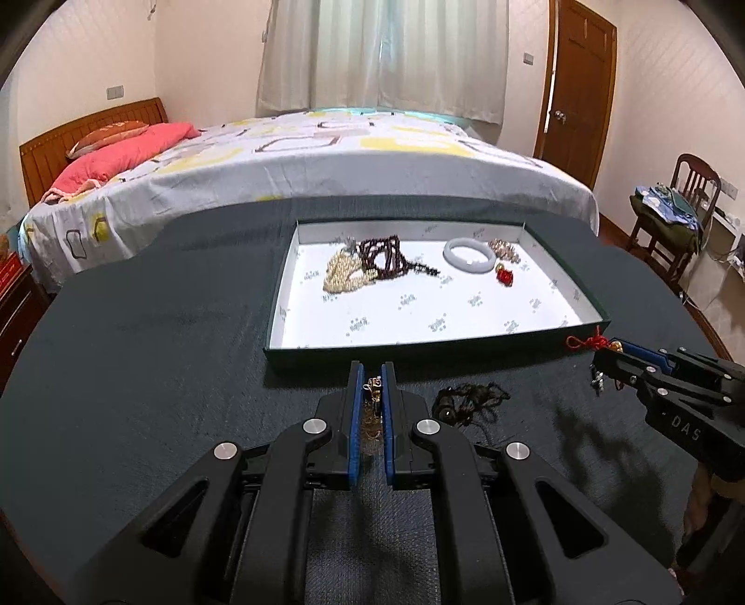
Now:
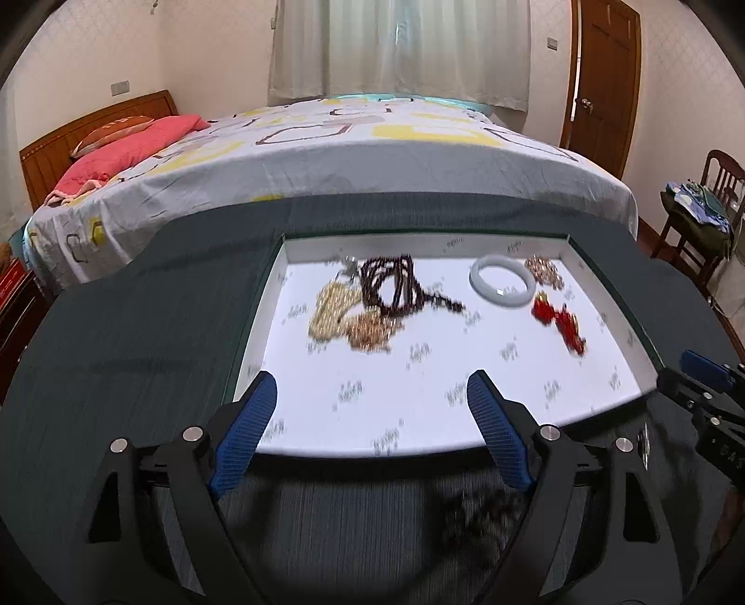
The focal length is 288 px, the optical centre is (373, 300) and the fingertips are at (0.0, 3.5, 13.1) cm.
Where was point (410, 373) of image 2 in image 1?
[401, 312]
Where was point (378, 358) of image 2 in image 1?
[377, 303]
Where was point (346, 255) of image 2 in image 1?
[347, 236]
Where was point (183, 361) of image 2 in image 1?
[213, 312]
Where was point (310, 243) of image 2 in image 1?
[318, 227]
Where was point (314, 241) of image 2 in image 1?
[322, 226]
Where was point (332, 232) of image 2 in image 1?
[335, 219]
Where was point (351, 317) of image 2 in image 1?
[355, 278]
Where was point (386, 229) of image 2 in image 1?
[378, 217]
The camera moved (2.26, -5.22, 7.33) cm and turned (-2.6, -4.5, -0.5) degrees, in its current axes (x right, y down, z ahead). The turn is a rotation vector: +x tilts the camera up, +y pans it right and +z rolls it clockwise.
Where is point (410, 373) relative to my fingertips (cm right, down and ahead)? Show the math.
Match in image 1: (401, 312)
Lens distortion: small
Without the rotation = (401, 312) rotated by (2.6, 4.5, 0.5) degrees = (424, 299)
Shift in y = 299 − 373 = -74 px
Pixels from centre = 299 − 300 = -1 px
Depth = (focal length × move down − pixels from centre × move ahead) / shift = (288 × (-5.22) − (-1) × 7.33) / (-74) = (-1503.36 − (-7.33)) / (-74) = -1496.03 / (-74) = 20.2 cm
Right of the camera ≈ 2.7 cm
Down from the camera ≈ 5.2 cm
From the fingertips = (right, down, depth) − fingertips = (2.7, 5.2, 20.2) − (0.0, 3.5, 13.1) = (2.7, 1.7, 7.1) cm
Would closing now pinch that exact spot? no
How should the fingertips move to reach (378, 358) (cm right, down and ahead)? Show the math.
Match in image 1: (377, 303)
Lens distortion: small
Without the rotation = (377, 303) rotated by (2.6, 4.5, 0.5) degrees = (400, 290)
Shift in y = 290 − 358 = -68 px
Pixels from centre = 290 − 300 = -10 px
Depth = (focal length × move down − pixels from centre × move ahead) / shift = (288 × (-5.22) − (-10) × 7.33) / (-68) = (-1503.36 − (-73.3)) / (-68) = -1430.06 / (-68) = 21.0 cm
Right of the camera = (x − centre x) × depth / focal length = (378 − 373) × 21.0 / 288 = 0.4 cm
Down from the camera = (y − centre y) × depth / focal length = (358 − 300) × 21.0 / 288 = 4.2 cm
From the fingertips = (right, down, depth) − fingertips = (0.4, 4.2, 21.0) − (0.0, 3.5, 13.1) = (0.4, 0.7, 7.9) cm
Would closing now pinch that exact spot? no
